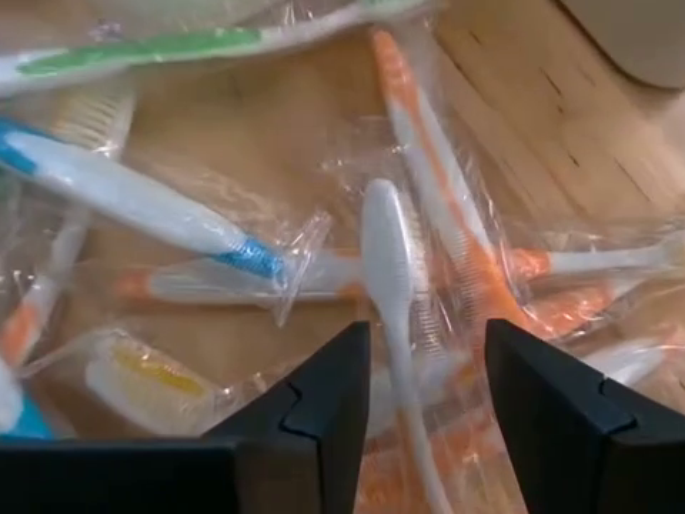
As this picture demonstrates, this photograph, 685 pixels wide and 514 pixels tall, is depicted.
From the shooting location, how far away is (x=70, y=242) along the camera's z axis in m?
0.131

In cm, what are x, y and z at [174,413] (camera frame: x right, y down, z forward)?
(-4.0, 3.8, 11.7)

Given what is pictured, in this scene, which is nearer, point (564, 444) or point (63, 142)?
point (564, 444)

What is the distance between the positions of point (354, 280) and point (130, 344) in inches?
2.30

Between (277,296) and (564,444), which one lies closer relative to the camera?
(564,444)

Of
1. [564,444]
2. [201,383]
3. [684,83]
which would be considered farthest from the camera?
[684,83]

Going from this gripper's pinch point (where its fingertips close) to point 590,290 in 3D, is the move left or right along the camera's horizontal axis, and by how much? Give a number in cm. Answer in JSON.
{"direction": "right", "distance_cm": 5.1}

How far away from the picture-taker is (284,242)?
0.135 m

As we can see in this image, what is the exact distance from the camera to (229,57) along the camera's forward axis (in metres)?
0.137

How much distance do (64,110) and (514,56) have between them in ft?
0.448

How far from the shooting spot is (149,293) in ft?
0.411

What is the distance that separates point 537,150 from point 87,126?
130 millimetres

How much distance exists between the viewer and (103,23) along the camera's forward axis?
6.06 inches

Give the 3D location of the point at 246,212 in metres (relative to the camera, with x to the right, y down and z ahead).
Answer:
(-0.027, -0.013, 0.138)

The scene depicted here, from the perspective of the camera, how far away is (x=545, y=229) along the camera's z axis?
138mm

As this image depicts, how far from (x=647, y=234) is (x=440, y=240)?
69 mm

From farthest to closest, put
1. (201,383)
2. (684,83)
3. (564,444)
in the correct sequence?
1. (684,83)
2. (201,383)
3. (564,444)

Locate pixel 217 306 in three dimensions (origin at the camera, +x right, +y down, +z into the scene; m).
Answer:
(-0.033, 0.013, 0.131)

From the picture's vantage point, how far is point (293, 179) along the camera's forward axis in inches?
5.57

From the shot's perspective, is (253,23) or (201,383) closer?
(201,383)

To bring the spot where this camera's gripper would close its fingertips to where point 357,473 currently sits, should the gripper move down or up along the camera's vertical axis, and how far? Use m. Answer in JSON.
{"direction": "down", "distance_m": 0.023}

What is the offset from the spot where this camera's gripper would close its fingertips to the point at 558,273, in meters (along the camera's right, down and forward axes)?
(0.041, -0.014, 0.023)

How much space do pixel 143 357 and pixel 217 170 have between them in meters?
0.056

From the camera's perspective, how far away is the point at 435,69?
0.501 ft

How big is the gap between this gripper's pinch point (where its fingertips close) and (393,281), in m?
0.020

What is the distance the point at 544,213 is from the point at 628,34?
6.8cm

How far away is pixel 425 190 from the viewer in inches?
5.26
